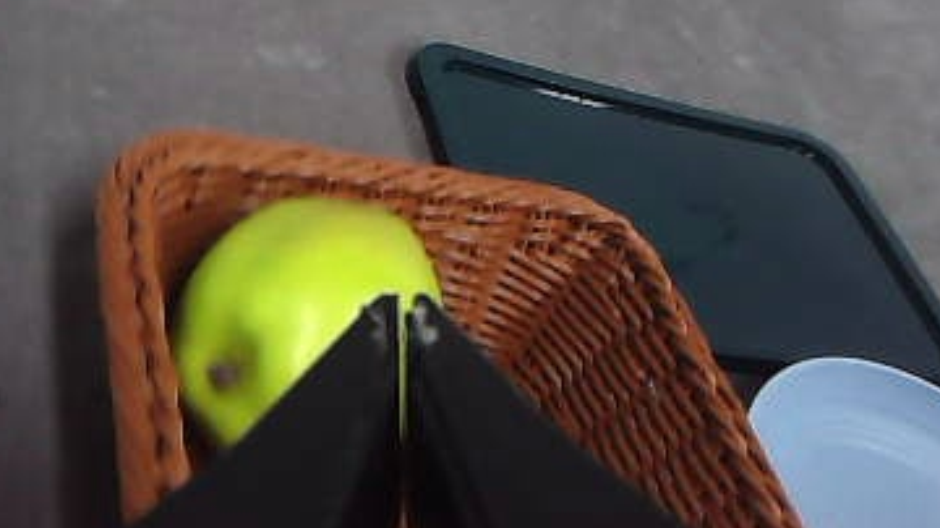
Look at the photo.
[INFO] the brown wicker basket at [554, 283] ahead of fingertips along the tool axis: 246 mm
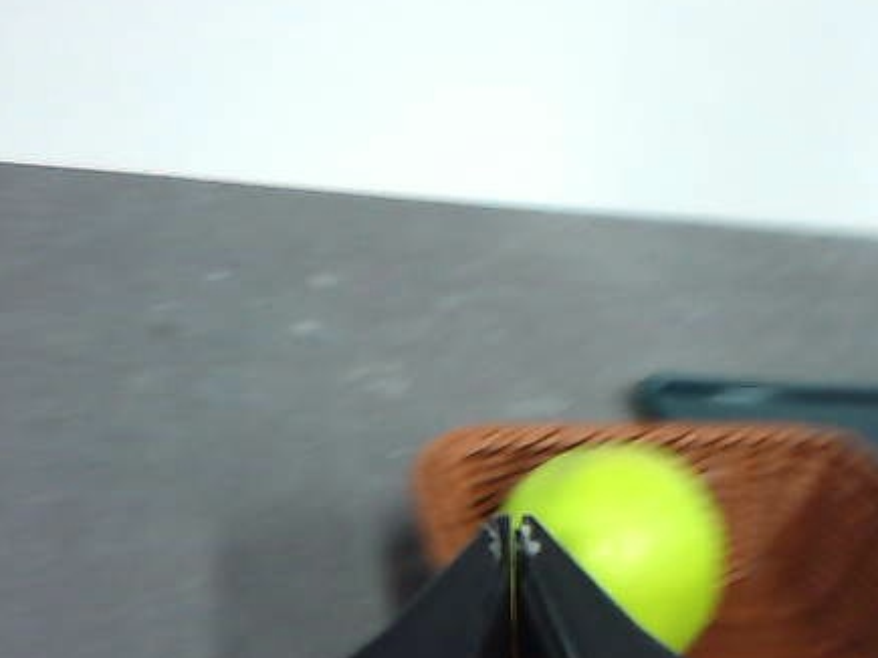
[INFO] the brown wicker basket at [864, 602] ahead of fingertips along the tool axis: 179 mm
